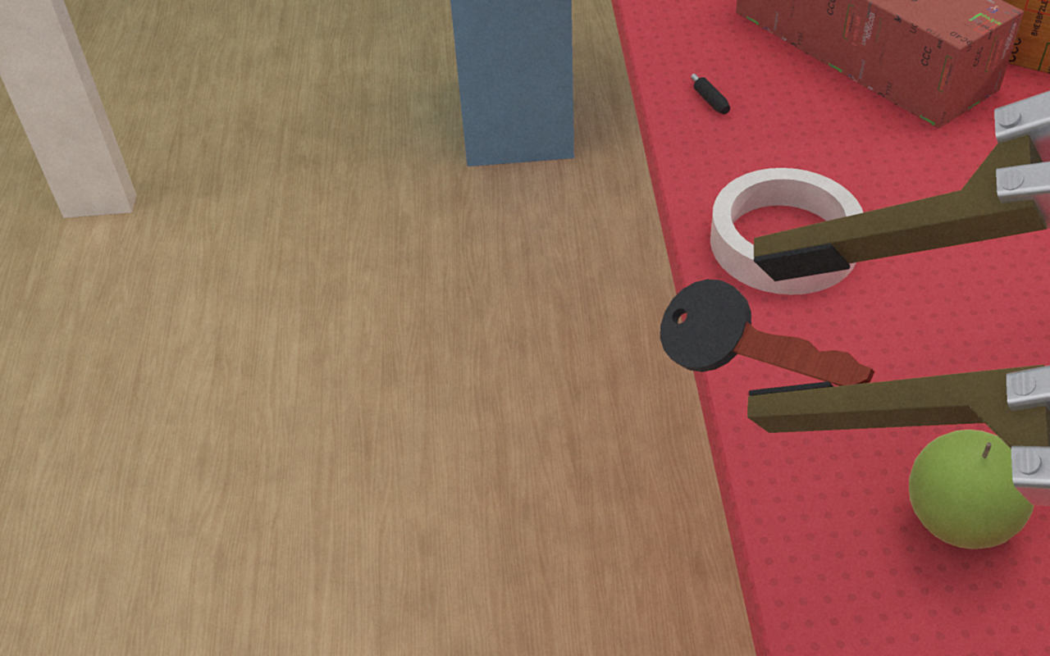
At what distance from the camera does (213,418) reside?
1858mm

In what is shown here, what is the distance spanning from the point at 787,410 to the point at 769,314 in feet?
1.684

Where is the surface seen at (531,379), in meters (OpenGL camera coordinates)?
(0.011, -0.082, -1.885)

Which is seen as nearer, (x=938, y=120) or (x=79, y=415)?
(x=938, y=120)

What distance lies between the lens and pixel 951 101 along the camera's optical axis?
0.858 meters

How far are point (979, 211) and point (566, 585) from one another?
1440 millimetres

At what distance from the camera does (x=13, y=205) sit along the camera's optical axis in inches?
88.01

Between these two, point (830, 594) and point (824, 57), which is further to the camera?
point (824, 57)

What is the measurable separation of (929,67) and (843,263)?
0.650m

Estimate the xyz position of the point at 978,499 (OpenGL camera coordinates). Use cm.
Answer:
(22.9, -8.7, -59.1)

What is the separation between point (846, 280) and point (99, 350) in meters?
1.516

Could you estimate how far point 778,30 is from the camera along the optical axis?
0.957m

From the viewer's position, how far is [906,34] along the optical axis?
2.795ft

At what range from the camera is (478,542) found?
168.1 centimetres

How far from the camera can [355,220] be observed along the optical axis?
2165 millimetres

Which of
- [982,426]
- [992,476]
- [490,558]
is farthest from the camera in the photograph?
[490,558]

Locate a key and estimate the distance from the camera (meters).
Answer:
(733, 334), 0.269 meters

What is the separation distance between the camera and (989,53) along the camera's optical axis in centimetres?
85.3
